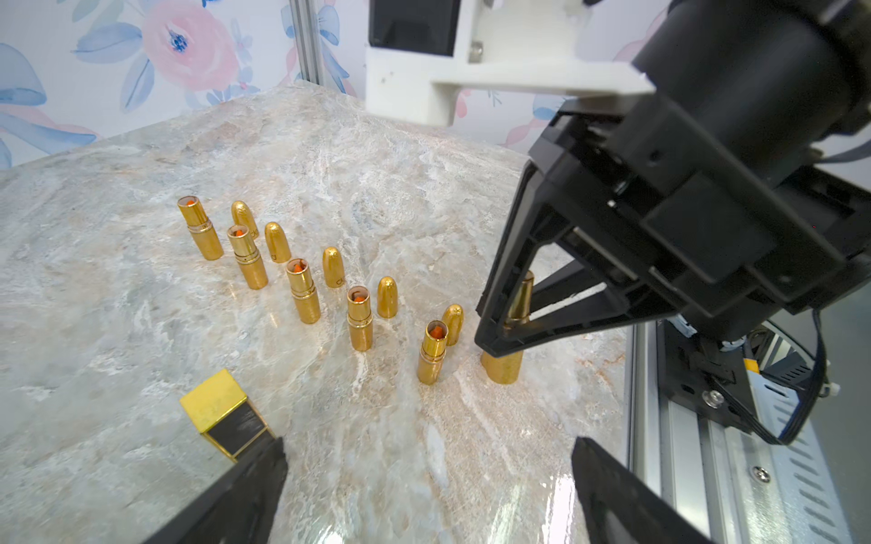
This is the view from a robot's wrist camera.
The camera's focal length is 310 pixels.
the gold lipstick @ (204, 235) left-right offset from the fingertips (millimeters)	214 left
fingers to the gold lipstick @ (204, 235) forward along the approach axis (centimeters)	21.4
